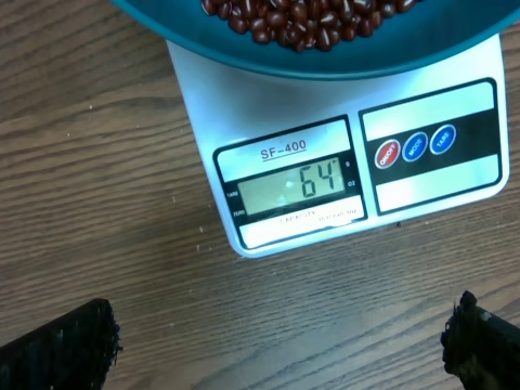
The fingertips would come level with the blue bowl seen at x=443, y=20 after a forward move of 5.9 centimetres.
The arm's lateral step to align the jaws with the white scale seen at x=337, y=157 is 2.4 centimetres to the right.
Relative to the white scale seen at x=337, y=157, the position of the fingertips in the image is lower.
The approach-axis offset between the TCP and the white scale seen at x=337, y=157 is 9.6 centimetres.
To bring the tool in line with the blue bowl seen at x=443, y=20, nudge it right.
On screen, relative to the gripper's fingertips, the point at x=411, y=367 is lower.
